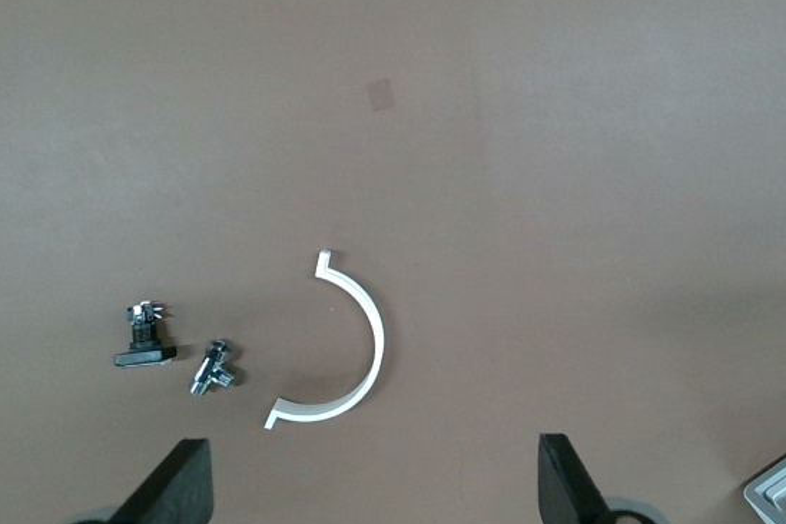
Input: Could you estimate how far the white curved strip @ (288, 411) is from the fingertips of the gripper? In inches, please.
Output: The gap is 17.6 inches.
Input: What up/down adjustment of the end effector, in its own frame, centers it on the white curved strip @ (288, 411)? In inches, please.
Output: Go 6.0 inches down.
